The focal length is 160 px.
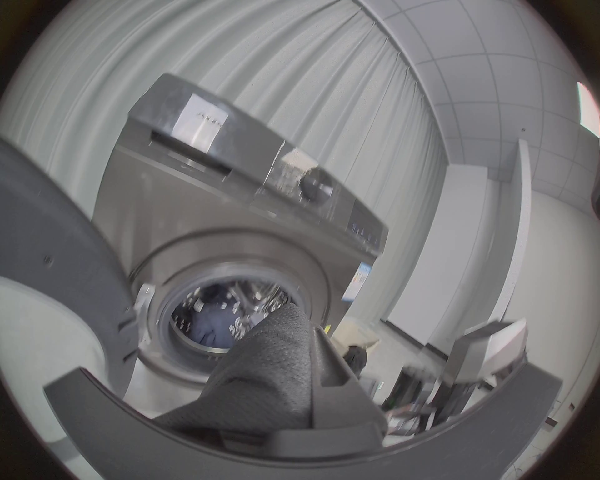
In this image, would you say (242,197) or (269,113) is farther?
(269,113)

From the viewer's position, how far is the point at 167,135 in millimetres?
141

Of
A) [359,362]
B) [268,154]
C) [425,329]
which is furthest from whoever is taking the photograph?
[425,329]

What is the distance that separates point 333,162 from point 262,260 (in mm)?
846

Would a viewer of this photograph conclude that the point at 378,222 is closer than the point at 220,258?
No

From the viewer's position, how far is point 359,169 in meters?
1.020

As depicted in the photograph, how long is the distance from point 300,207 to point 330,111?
0.906 m

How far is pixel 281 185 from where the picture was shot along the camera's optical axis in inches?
9.12

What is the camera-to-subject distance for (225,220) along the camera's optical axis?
0.217 meters

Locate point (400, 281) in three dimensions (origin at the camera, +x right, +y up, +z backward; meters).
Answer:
(1.387, -0.580, -1.969)

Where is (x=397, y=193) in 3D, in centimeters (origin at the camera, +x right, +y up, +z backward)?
(89.4, 42.3, -132.6)

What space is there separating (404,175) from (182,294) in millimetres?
1776

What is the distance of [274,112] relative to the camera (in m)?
0.666

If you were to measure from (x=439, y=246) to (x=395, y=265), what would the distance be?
982 mm

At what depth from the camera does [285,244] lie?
0.930ft

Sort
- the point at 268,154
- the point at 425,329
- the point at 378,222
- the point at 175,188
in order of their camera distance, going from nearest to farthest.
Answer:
the point at 175,188 < the point at 268,154 < the point at 378,222 < the point at 425,329

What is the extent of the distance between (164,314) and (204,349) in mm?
212

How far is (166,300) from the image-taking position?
0.669ft

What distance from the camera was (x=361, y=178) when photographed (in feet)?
3.457

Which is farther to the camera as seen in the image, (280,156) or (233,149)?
(280,156)

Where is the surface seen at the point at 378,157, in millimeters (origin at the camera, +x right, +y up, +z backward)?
(605, 629, -1087)

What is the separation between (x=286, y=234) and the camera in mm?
270

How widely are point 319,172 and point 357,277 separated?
11.50 inches
